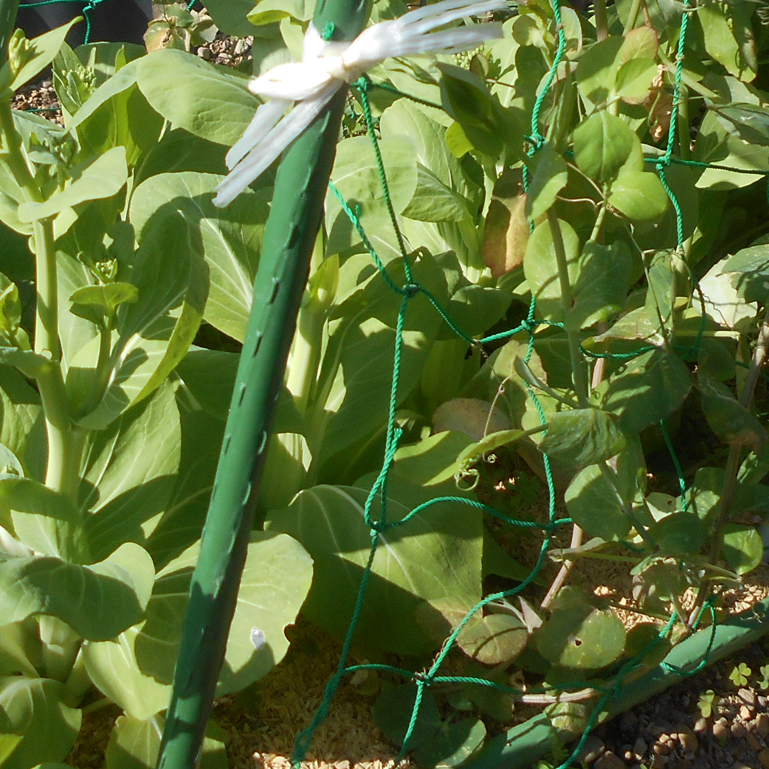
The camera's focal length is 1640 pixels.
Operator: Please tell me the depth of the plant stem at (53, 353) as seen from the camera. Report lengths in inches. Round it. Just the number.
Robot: 24
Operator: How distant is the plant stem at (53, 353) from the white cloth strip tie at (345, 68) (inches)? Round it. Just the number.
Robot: 8
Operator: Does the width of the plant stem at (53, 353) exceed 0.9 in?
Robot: no
